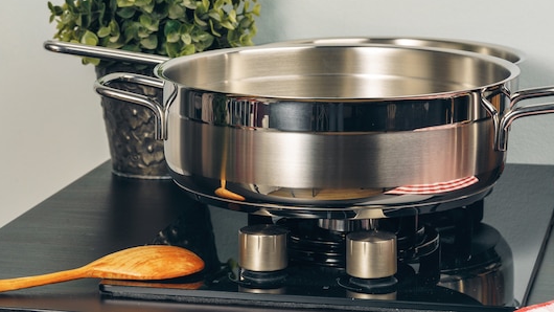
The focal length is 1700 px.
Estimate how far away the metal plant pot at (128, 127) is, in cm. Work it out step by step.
Edge pixels: (126, 62), (144, 178)
Physical size ≈ 12.0 cm
Size in the image = √((144 - 126)² + (178 - 62)²) = 117 px
Distance = focal length × physical size / size in the image = 1700 × 12.0 / 117 = 174.4 cm
